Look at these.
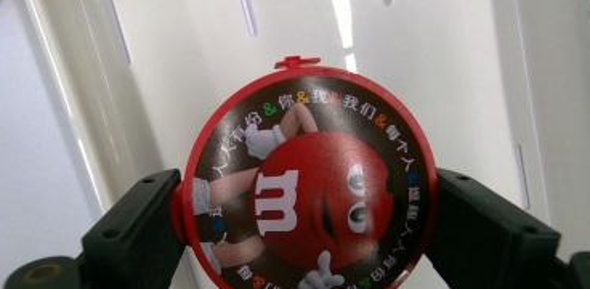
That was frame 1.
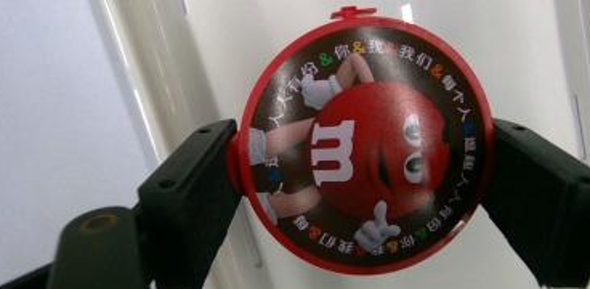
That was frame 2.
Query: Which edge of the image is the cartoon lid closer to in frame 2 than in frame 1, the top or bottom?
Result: Top.
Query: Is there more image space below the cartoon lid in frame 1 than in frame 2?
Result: No.
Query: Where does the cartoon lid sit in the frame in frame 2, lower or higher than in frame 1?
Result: Higher.
